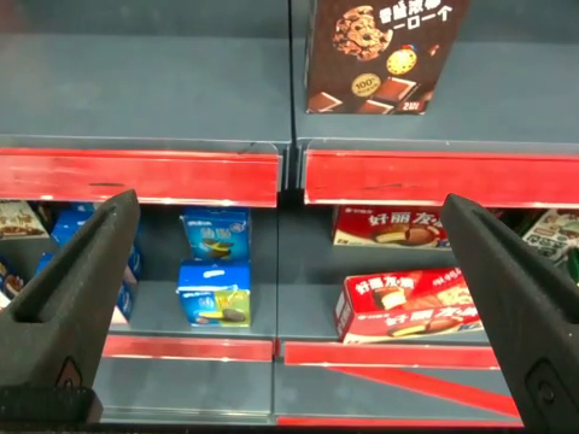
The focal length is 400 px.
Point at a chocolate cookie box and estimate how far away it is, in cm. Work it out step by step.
Pixel: (380, 41)
Edge pixels: (306, 57), (448, 57)
Apparent size = 448 - 306 = 142 px
Physical size: about 9.4 cm
Depth = focal length * physical size / apparent size = 400 * 9.4 / 142 = 26.5 cm
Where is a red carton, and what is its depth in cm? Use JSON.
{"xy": [409, 303], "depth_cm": 52.1}
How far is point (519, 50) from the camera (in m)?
0.345
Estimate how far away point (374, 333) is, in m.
0.560
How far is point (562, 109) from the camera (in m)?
0.299
